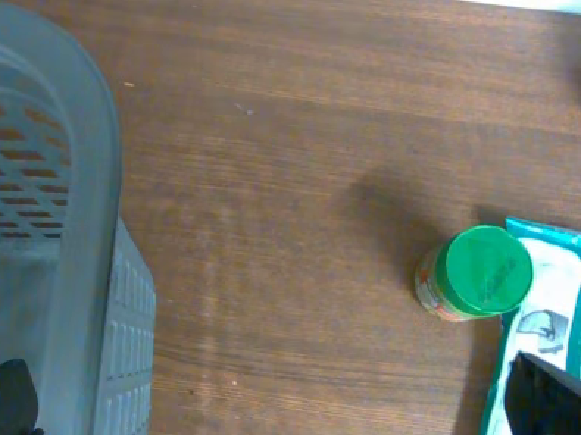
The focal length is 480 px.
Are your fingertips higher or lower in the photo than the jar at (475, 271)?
Lower.
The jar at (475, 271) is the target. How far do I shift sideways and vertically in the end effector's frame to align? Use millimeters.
Right 150 mm, down 121 mm.
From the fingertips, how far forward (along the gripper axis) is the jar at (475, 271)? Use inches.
Roughly 9.0 in.
